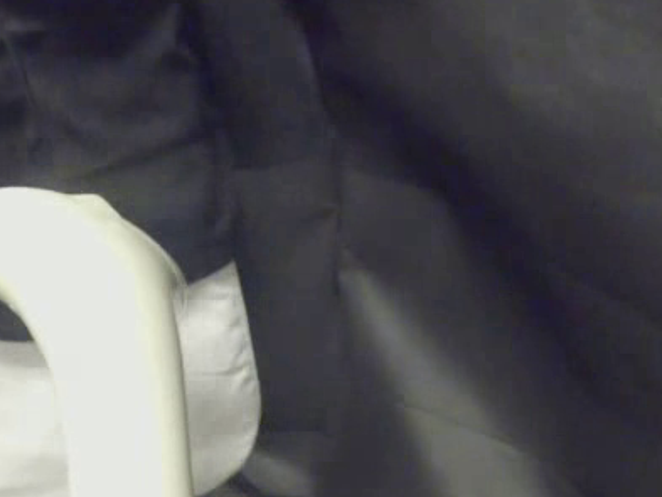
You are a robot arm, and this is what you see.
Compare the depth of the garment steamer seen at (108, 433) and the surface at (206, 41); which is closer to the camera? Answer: The nearer one is the garment steamer seen at (108, 433).
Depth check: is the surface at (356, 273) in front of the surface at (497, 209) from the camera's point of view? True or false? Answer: False
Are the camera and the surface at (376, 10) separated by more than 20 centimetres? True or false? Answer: True
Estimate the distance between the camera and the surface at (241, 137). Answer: It's roughly 33.3 centimetres from the lens.
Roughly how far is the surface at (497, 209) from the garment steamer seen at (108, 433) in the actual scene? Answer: It's about 49.9 centimetres.
